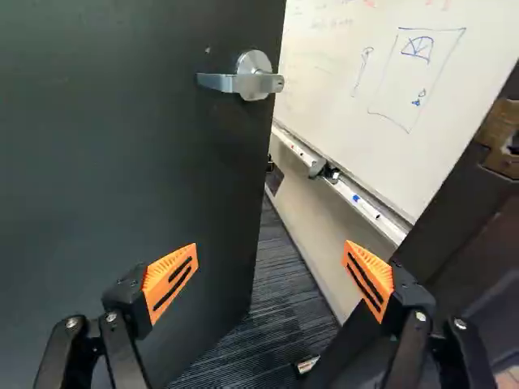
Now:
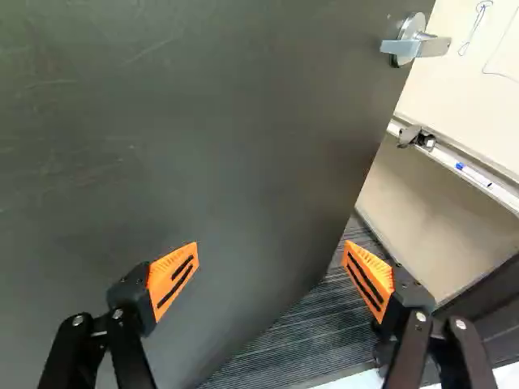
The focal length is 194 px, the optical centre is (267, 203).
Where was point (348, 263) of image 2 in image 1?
on the gripper
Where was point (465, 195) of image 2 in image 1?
[370, 224]
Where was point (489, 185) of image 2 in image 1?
[377, 217]
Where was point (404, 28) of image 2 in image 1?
[237, 65]
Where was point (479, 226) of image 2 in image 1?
[383, 254]
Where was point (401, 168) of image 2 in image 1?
[324, 197]
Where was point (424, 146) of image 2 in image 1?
[330, 178]
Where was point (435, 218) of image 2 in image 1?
hidden
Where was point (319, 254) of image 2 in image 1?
[226, 289]
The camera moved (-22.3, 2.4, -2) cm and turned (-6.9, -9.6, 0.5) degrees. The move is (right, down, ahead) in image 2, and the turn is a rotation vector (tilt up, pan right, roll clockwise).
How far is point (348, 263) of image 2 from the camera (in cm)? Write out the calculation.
Match in image 1: it moves with the camera, so can't triangulate
Depth ≈ 17.4 cm
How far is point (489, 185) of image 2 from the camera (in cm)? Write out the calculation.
Match in image 1: (377, 217)
Lens distortion: too large to triangulate
Depth ≈ 56.9 cm
